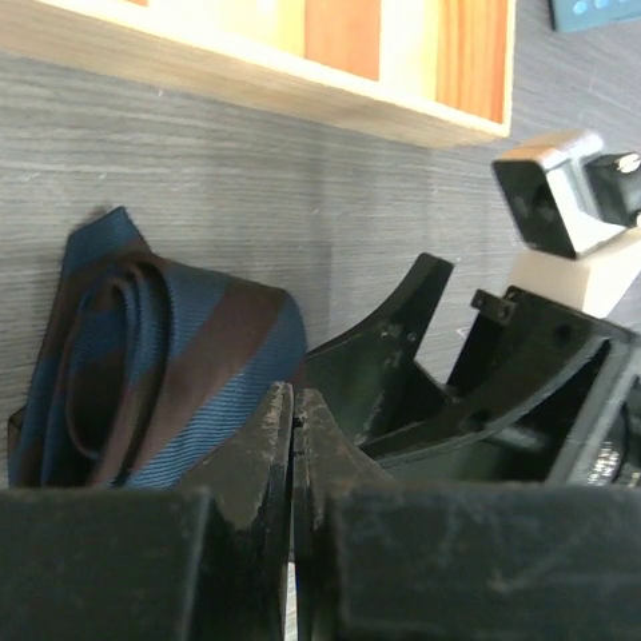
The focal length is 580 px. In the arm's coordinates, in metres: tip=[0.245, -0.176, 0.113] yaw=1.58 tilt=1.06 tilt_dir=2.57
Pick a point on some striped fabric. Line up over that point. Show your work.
Striped fabric: pixel (175, 337)
Where the gripper would land: (109, 360)
Gap right in the image ≈ -0.013 m (measured parallel to the ground, though from here the point appears right of the landing spot)
Gap up in the image ≈ 0.014 m
Image right, in the arm's axes = (cos(yaw), sin(yaw)) = (cos(1.58), sin(1.58)) = (-0.009, 1.000)
Image up, in the arm's axes = (-sin(yaw), cos(yaw)) = (-1.000, -0.009)
Move = gap right × image right + gap up × image up = -0.013 × (-0.009, 1.000) + 0.014 × (-1.000, -0.009) = (-0.014, -0.013) m
New position = tip + move = (0.245, -0.176) + (-0.014, -0.013) = (0.231, -0.189) m
Distance to move = √((-0.014)² + (-0.013)²) = 0.019 m
Lined up already (within 0.02 m)? 0.019 < 0.02, so yes
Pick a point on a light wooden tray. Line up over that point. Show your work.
Light wooden tray: pixel (383, 67)
Where the gripper would land: (109, 360)
Gap right in the image ≈ 0.097 m
Gap up in the image ≈ 0.121 m
Image right, in the arm's axes = (cos(yaw), sin(yaw)) = (cos(1.58), sin(1.58)) = (-0.009, 1.000)
Image up, in the arm's axes = (-sin(yaw), cos(yaw)) = (-1.000, -0.009)
Move = gap right × image right + gap up × image up = 0.097 × (-0.009, 1.000) + 0.121 × (-1.000, -0.009) = (-0.122, 0.096) m
New position = tip + move = (0.245, -0.176) + (-0.122, 0.096) = (0.123, -0.080) m
Distance to move = √((-0.122)² + 0.096²) = 0.155 m
Lined up already (within 0.02 m)? 0.155 ≥ 0.02, so no
